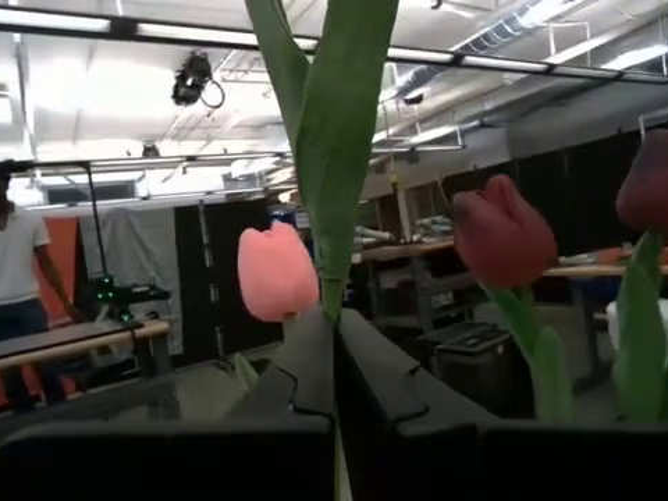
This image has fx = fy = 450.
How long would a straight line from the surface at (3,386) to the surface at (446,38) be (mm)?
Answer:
4447 millimetres
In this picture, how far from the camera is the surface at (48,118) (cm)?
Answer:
438.3 centimetres
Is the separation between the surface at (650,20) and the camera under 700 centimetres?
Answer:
yep
